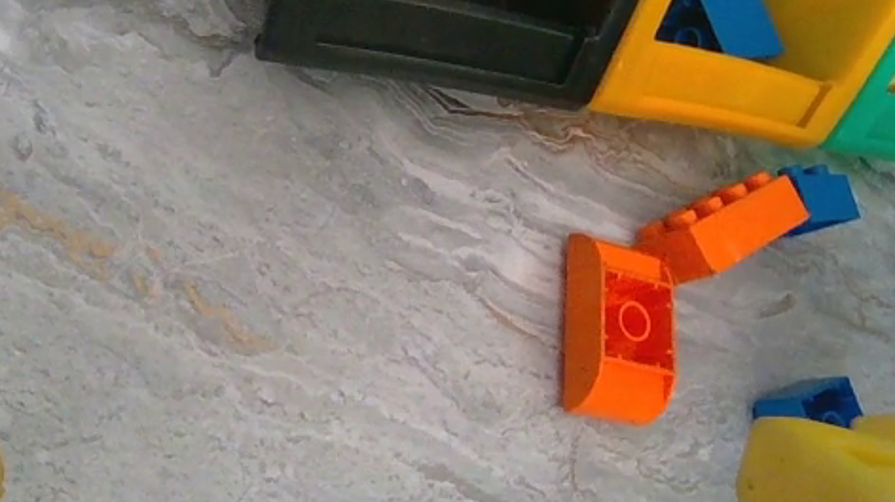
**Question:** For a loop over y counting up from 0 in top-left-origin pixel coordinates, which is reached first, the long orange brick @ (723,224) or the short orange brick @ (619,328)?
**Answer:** the long orange brick

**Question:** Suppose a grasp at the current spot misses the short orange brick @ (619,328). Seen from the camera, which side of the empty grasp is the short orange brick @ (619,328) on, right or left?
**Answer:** right

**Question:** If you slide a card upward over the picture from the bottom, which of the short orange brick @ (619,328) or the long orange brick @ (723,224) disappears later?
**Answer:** the long orange brick

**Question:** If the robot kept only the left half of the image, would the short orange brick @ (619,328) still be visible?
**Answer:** no

